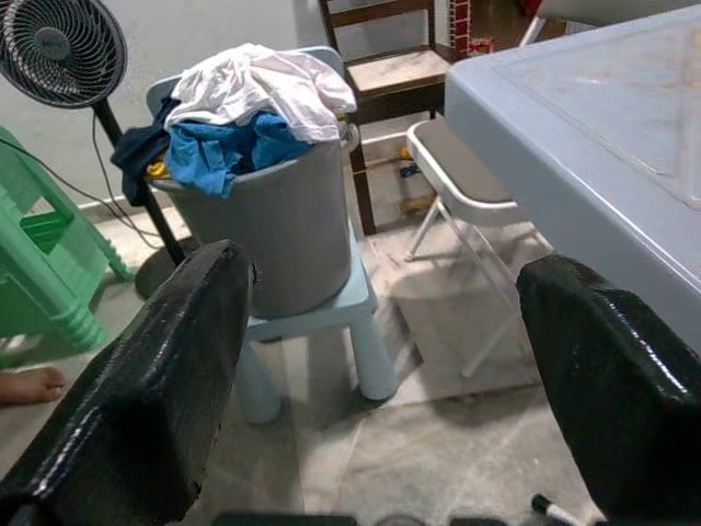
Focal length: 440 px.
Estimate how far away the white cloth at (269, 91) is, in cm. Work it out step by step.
Physical size ≈ 25.3 cm
Endpoints: (178, 84), (354, 99)
Size in pixels = √((354 − 178)² + (99 − 84)²) = 177 px
Depth = focal length × physical size ÷ size in pixels = 440 × 25.3 ÷ 177 = 62.9 cm
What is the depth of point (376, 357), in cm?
91.6
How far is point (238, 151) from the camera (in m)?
0.595
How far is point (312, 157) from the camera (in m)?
0.598
